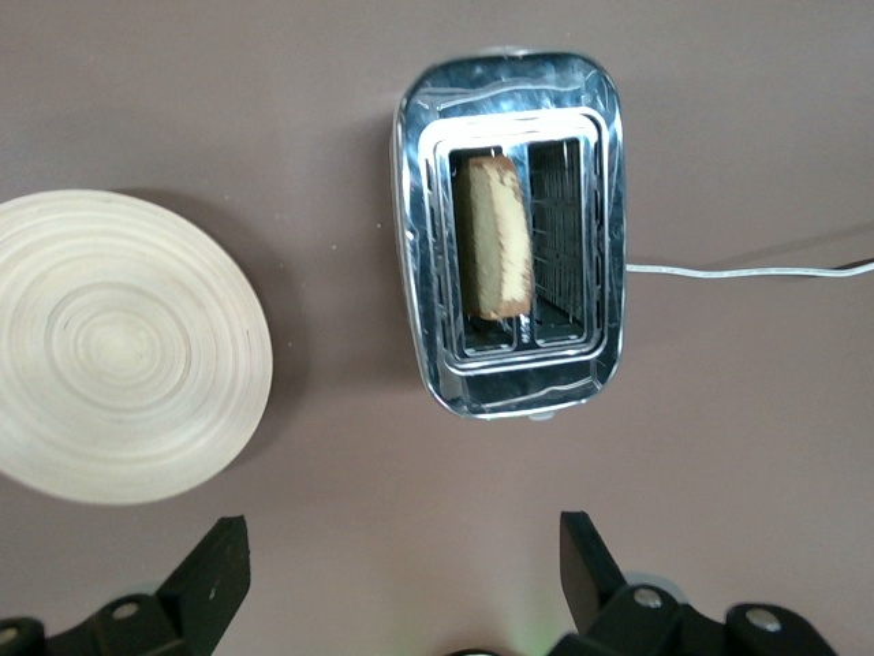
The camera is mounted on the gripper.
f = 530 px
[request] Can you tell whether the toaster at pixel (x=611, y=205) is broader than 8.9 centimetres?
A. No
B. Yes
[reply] B. Yes
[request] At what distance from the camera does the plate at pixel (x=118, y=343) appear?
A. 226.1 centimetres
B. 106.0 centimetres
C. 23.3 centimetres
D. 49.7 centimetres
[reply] D. 49.7 centimetres
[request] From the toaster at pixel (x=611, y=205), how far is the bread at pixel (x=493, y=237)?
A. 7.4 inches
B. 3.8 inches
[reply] B. 3.8 inches
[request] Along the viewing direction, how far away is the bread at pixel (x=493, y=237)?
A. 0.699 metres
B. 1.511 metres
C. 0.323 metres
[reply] C. 0.323 metres
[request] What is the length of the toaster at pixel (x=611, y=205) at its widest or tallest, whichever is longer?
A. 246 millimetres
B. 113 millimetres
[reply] A. 246 millimetres
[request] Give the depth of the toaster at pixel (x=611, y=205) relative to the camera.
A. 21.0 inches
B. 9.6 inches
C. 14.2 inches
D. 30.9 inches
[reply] C. 14.2 inches
